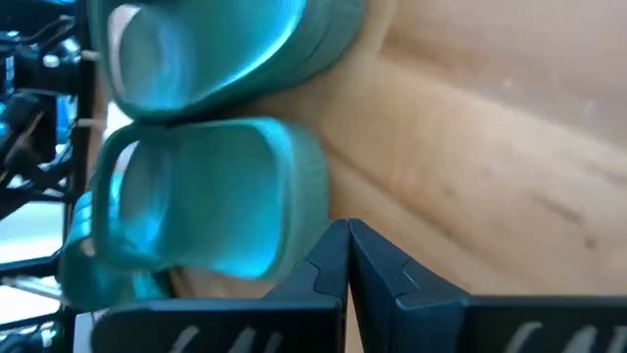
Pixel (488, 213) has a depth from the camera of 0.103 m.
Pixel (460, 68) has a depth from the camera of 0.107 m.
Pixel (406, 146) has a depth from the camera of 0.123 m.
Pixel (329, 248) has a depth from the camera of 0.080 m.
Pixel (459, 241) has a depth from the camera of 0.110 m.
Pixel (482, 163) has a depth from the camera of 0.104 m.
